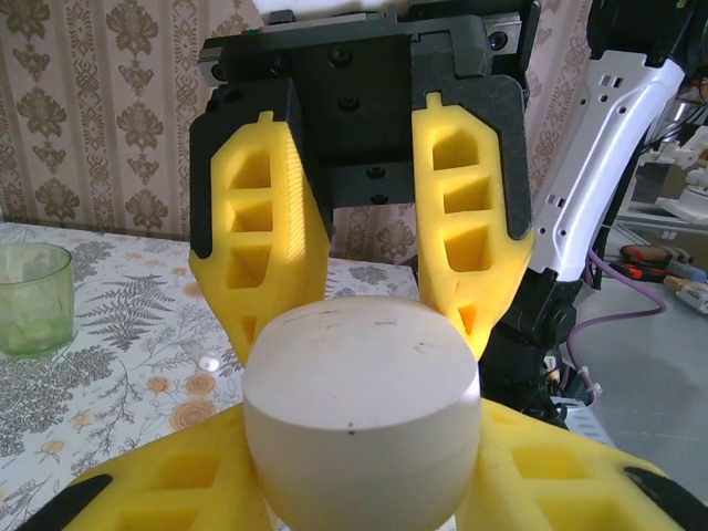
dist the case at (x=360, y=410) to the spot at pixel (x=157, y=31), in m? Answer: 0.694 m
Am I right that the spot at pixel (x=97, y=308) is closer to the camera than the case at (x=360, y=410), or not? Answer: No
What's the distance to the spot at pixel (x=164, y=393) from the camera position, in m? Answer: 0.404 m
Find which of the spot at pixel (x=381, y=311) and the spot at pixel (x=198, y=326) lies farther from the camera. Answer: The spot at pixel (x=198, y=326)
